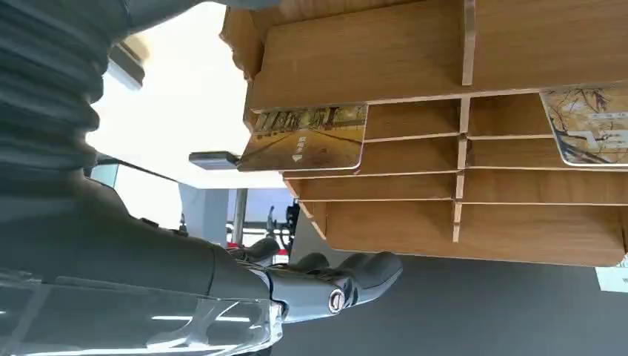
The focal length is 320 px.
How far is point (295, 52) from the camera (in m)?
0.16
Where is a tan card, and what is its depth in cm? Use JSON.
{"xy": [306, 139], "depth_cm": 13.9}
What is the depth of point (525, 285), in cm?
26.2
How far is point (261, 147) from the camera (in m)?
0.14
